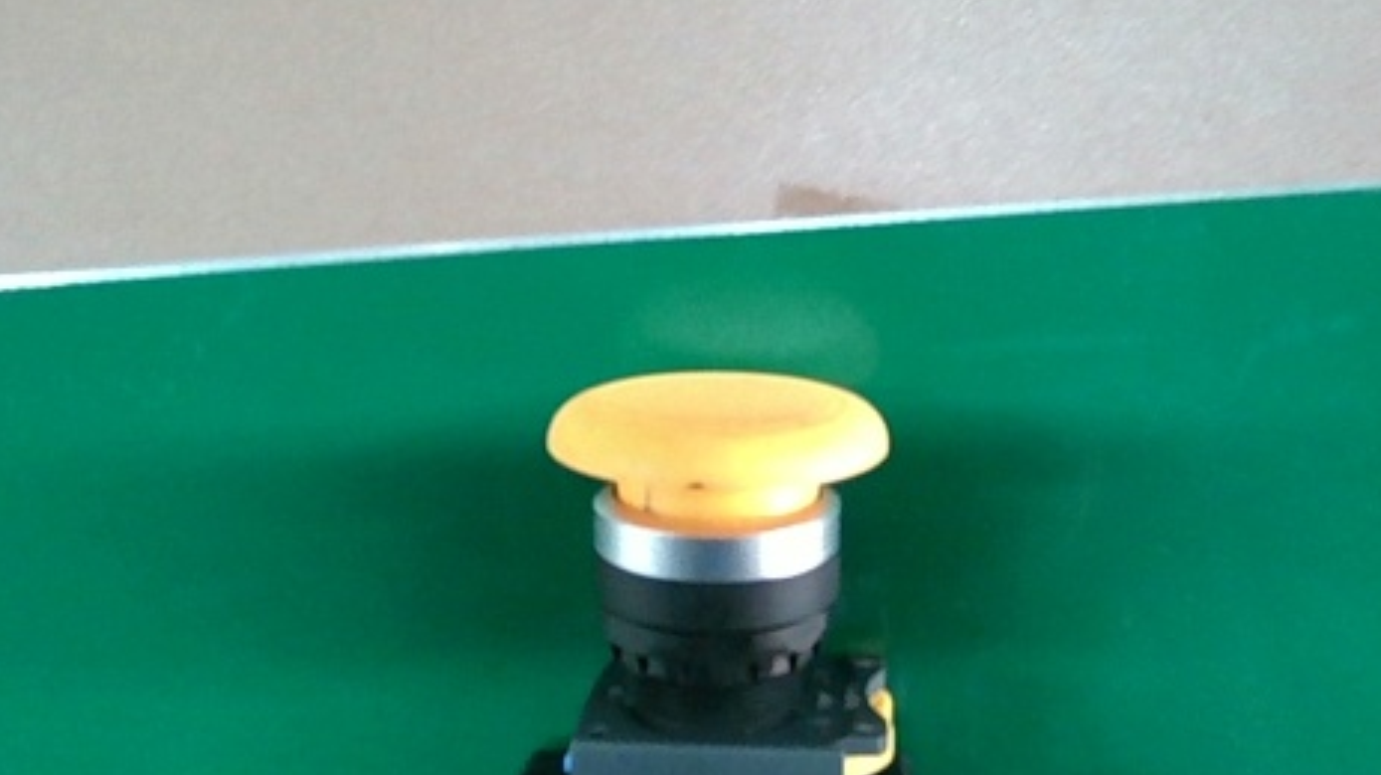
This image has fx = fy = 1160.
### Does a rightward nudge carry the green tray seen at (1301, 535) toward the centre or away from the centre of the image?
away from the centre

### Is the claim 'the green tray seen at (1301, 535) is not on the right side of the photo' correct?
no

